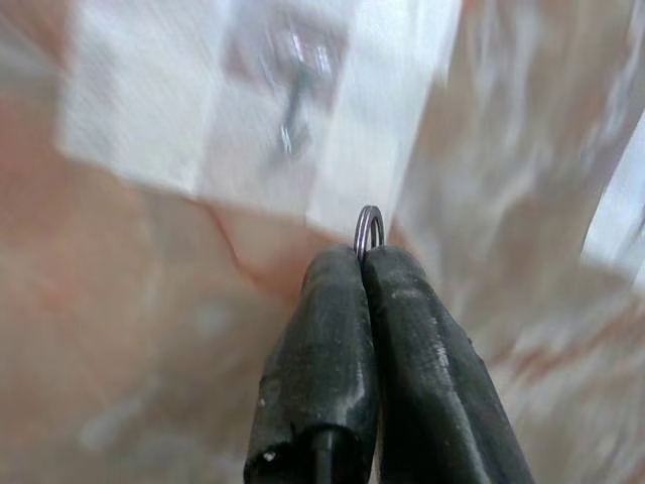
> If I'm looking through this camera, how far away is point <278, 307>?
13.8 centimetres
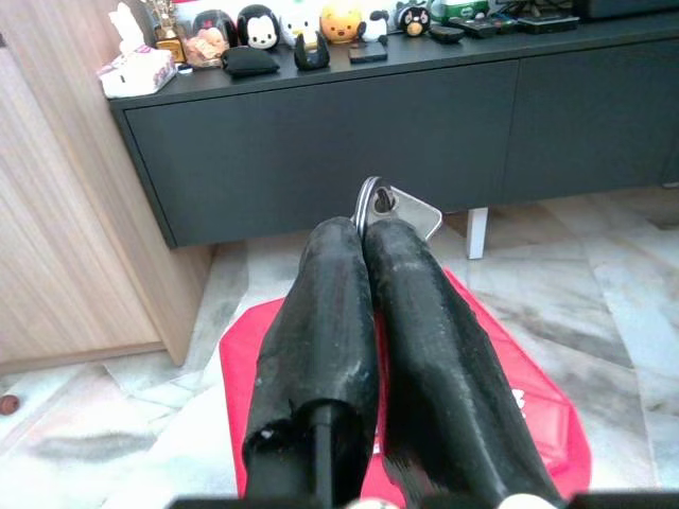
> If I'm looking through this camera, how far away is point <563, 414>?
32.9 centimetres
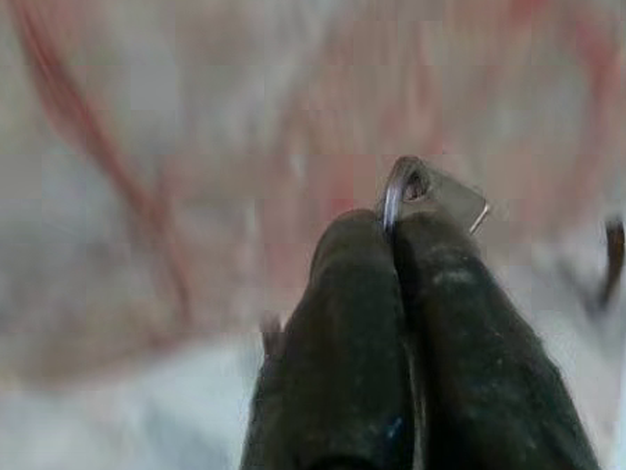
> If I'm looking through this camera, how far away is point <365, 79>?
28.3 centimetres
